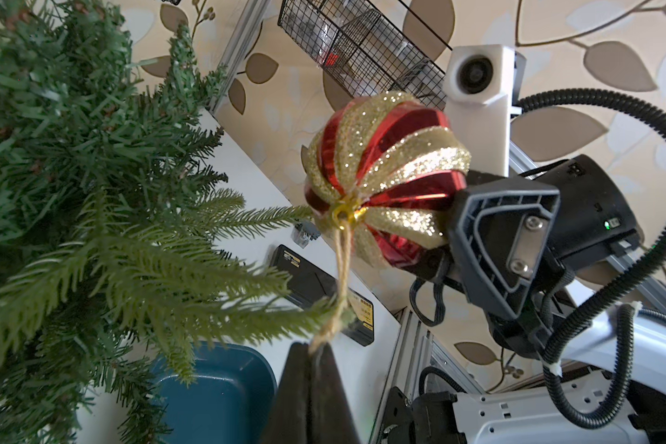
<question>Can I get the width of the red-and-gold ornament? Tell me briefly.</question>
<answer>A gripper closing on the red-and-gold ornament needs an opening of about 69 mm.</answer>
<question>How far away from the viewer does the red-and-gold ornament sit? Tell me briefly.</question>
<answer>Seen from the camera, the red-and-gold ornament lies at a depth of 136 mm.</answer>
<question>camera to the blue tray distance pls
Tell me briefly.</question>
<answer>The blue tray lies at roughly 405 mm from the camera.</answer>
